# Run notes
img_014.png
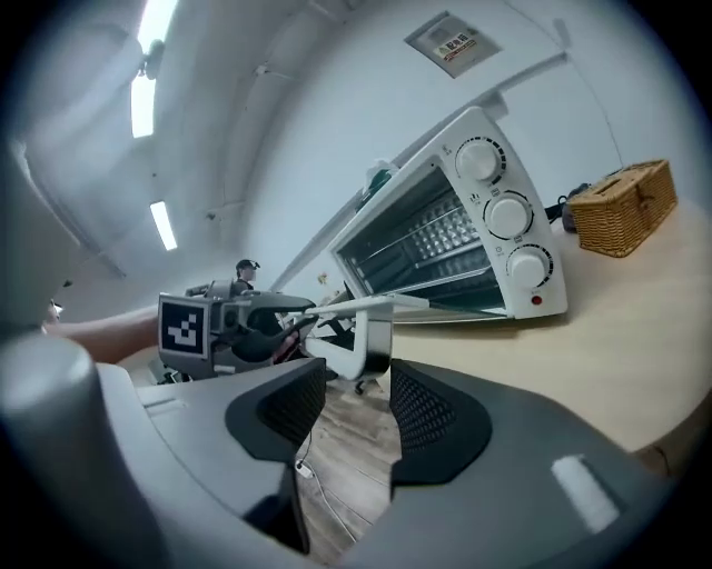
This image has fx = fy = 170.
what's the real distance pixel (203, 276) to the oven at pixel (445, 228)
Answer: 461 cm
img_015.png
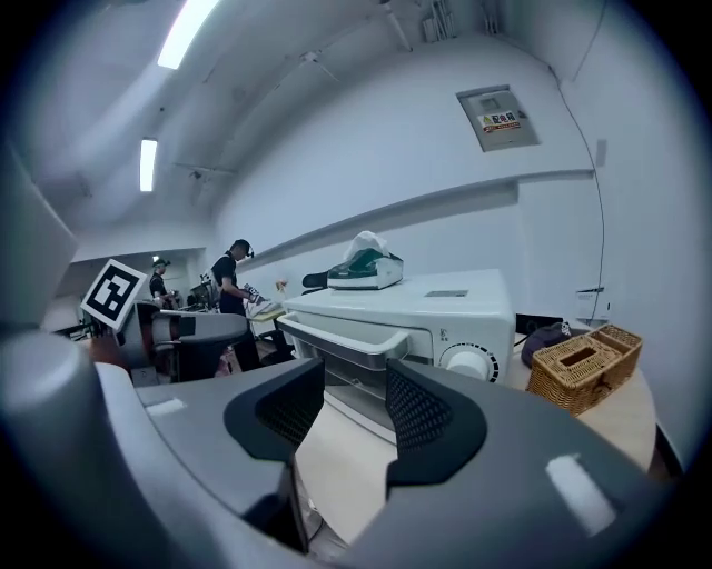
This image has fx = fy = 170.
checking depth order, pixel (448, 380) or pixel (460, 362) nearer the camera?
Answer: pixel (448, 380)
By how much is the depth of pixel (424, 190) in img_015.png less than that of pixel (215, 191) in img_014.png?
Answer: 103 cm
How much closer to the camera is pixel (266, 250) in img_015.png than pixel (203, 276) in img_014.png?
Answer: 108 cm
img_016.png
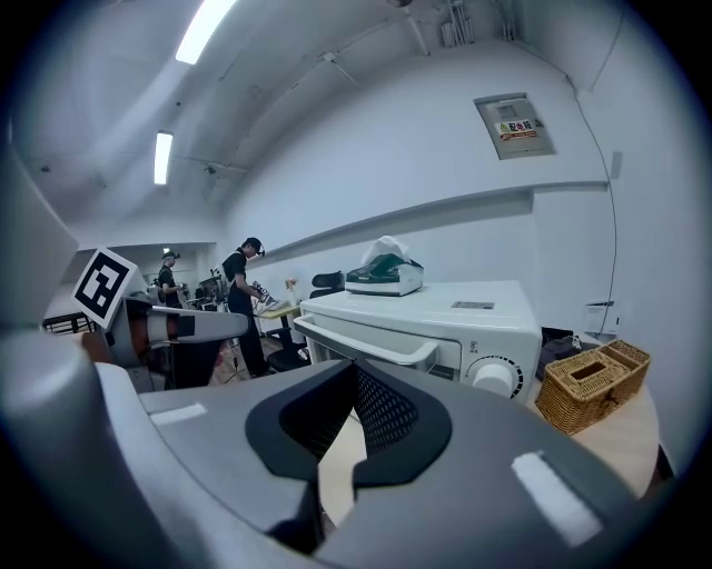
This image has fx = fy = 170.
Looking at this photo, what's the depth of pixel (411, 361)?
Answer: 13 cm
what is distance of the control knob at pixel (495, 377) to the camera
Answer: 10 cm
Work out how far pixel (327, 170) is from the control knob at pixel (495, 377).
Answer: 182 cm
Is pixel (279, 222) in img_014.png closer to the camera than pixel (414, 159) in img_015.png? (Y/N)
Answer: N
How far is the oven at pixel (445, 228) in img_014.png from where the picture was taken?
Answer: 43 cm
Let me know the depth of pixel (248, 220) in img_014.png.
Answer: 274 cm
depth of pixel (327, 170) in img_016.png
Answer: 147 cm
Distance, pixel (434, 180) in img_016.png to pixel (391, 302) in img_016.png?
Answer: 113 cm
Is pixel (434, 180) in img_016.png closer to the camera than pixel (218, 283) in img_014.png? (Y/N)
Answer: N
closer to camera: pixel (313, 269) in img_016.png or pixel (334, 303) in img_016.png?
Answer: pixel (334, 303) in img_016.png
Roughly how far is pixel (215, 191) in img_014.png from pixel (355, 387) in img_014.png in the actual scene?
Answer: 332 cm
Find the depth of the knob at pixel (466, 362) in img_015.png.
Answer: 11 cm
